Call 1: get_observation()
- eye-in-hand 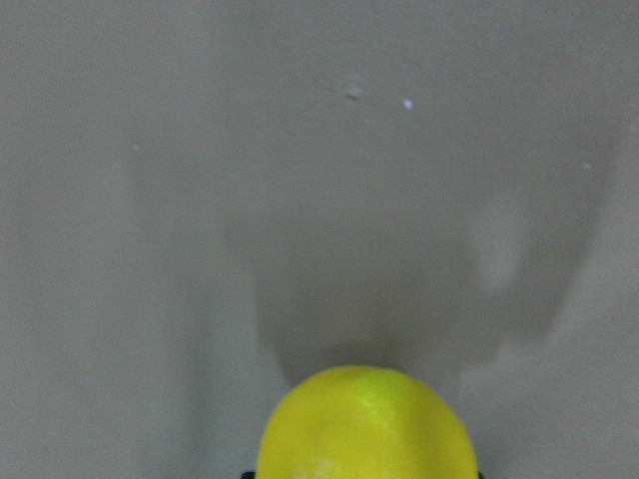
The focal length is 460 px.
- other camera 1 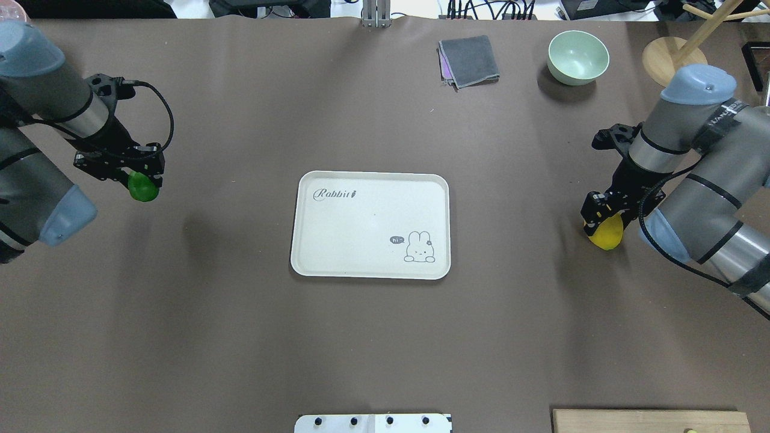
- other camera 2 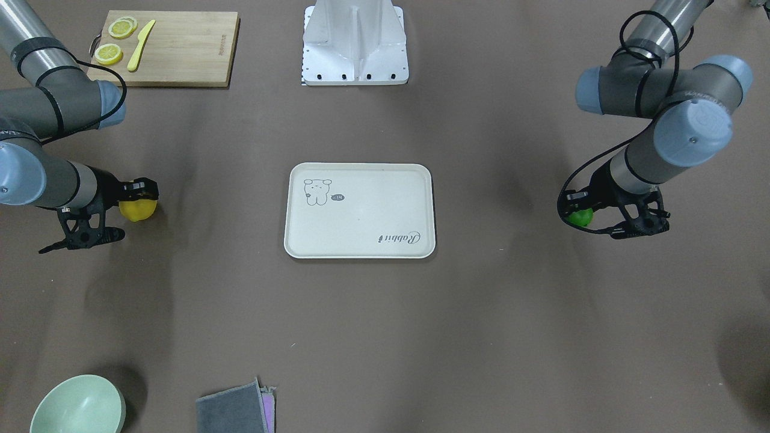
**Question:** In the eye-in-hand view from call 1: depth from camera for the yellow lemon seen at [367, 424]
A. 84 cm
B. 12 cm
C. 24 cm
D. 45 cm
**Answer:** B

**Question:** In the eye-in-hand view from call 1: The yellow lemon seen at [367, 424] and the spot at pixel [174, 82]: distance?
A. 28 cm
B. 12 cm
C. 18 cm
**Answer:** B

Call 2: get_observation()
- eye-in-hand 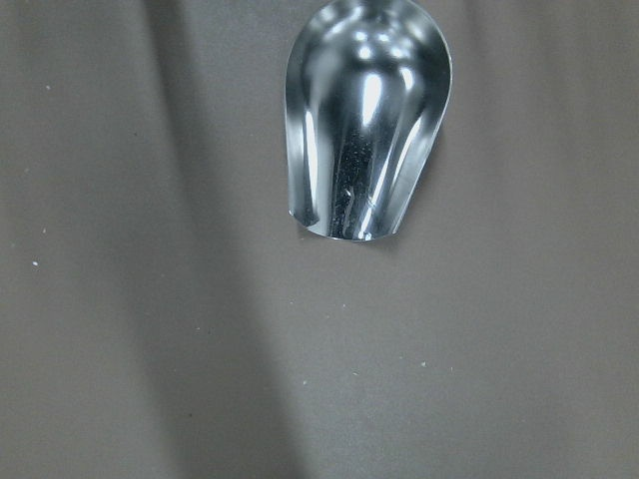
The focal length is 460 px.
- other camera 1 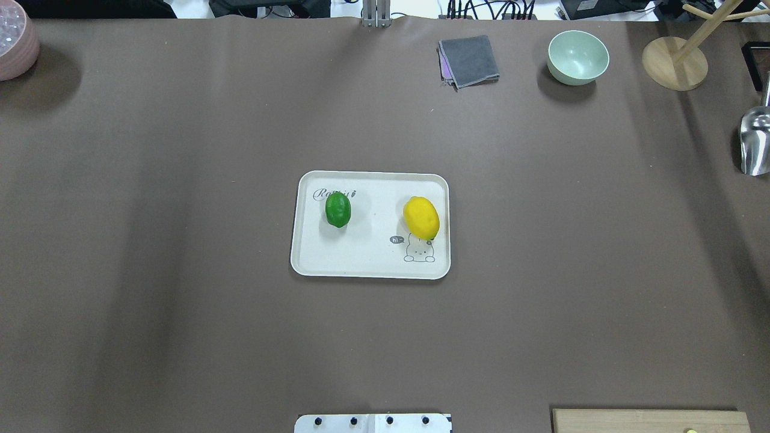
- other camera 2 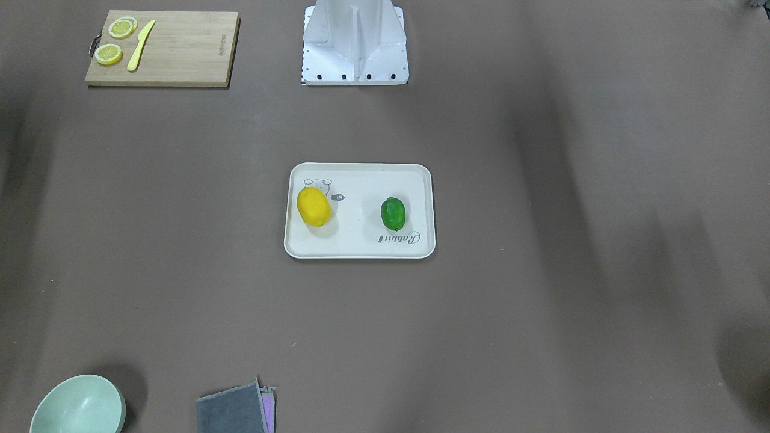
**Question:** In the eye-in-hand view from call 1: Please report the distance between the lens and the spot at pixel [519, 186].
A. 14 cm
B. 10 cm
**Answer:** A

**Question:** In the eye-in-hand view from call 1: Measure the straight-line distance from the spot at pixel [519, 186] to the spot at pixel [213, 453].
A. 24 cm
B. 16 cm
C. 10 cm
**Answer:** B

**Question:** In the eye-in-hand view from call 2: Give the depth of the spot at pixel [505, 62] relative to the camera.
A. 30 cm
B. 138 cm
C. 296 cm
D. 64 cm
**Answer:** A

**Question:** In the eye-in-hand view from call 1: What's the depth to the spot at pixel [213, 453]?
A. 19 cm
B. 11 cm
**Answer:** A

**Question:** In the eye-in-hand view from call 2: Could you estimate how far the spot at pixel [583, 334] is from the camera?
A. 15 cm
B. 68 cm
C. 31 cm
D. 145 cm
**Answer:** C

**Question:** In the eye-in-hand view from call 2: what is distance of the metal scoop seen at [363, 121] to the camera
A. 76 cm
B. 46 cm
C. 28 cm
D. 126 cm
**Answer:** C

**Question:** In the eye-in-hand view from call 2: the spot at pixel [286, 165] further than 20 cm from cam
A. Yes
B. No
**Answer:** A

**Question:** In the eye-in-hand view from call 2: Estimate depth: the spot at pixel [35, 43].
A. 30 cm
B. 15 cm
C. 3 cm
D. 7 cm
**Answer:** A

